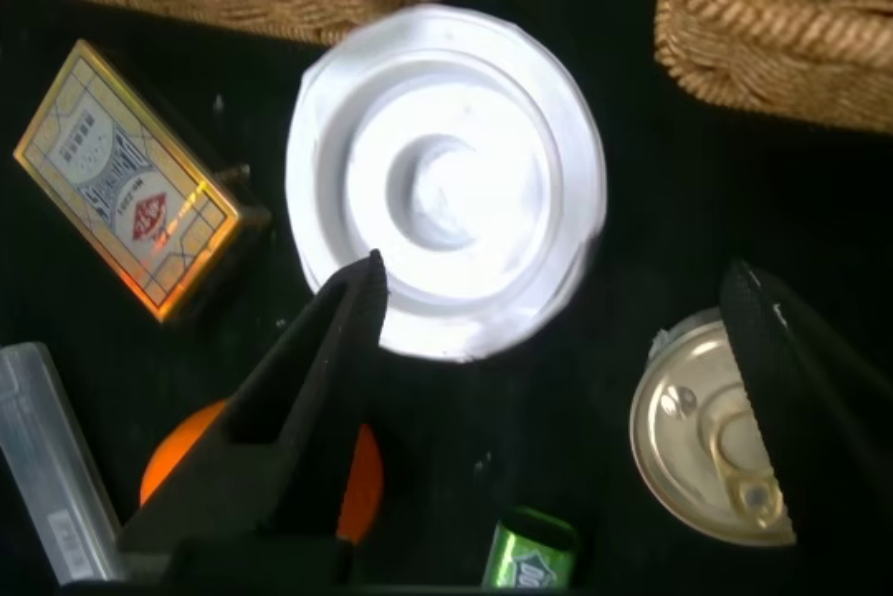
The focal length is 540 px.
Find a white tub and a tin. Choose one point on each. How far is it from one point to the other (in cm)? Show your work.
White tub: at (444, 184), depth ≈ 17.4 cm
Tin: at (723, 437), depth ≈ 15.2 cm
Difference across the image ≈ 11.2 cm
Depth difference = 17.4 − 15.2 = 2.2 cm
Total distance = √(difference across the image² + depth difference²) = √(11.2² + 2.2²) = 11.4 cm
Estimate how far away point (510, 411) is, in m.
0.202
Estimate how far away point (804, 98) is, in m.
0.145
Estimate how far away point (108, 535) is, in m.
0.257
